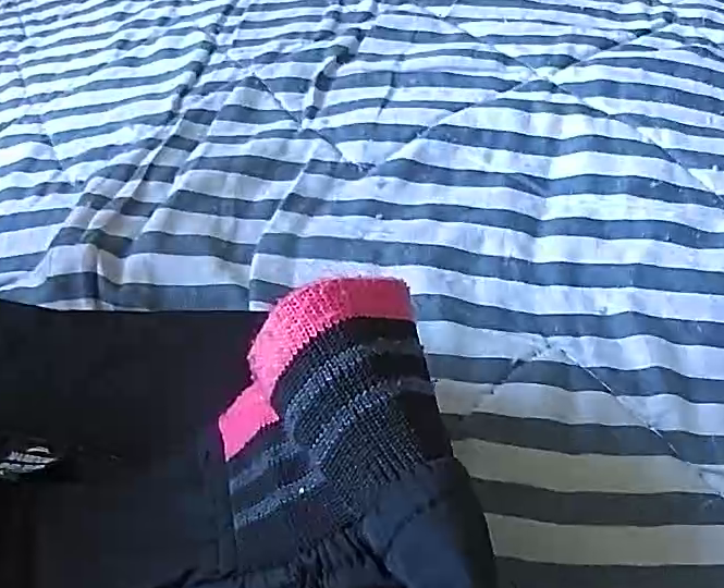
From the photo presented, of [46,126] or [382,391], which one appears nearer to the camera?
[382,391]

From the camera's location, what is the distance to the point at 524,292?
8.50 inches

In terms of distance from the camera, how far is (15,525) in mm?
179

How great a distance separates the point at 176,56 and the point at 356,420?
0.921ft

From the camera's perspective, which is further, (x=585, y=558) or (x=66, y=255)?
(x=66, y=255)

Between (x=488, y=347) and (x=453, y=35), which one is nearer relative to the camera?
(x=488, y=347)

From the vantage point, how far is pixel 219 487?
0.551 ft

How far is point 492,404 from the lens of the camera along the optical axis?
0.19 meters

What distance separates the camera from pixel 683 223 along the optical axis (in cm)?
22.6

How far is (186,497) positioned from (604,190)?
0.18 m

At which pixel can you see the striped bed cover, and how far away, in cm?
(707, 225), 22.4 cm

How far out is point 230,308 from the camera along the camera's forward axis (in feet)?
0.75

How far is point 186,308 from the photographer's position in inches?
9.02

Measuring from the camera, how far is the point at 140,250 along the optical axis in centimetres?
24.7

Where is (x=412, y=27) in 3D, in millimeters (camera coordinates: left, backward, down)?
(-20, -321, -135)

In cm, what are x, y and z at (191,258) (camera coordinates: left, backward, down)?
(6.3, -24.2, -1.4)

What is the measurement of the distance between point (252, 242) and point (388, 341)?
125mm

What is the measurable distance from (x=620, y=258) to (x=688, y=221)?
35 mm
